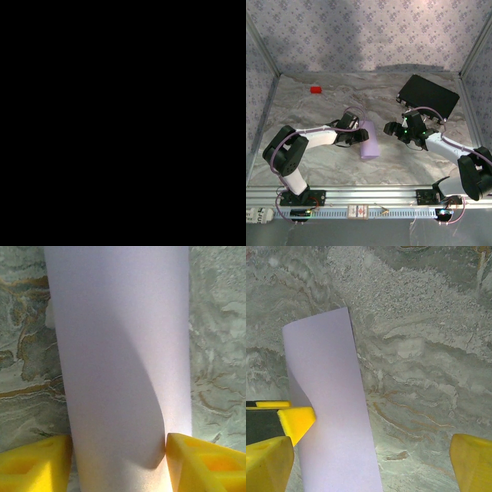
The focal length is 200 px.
Input: Is the sheet at column 118, row 348 positioned less than 20 mm from the arm's fingertips? (yes/no)
Output: no
